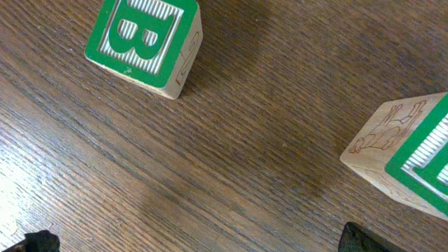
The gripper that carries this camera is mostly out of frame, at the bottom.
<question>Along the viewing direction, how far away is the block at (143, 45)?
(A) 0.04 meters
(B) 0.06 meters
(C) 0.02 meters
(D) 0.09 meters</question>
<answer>D</answer>
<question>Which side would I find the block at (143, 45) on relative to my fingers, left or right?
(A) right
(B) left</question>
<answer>B</answer>
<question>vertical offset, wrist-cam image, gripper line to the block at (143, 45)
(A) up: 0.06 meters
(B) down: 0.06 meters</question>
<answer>A</answer>
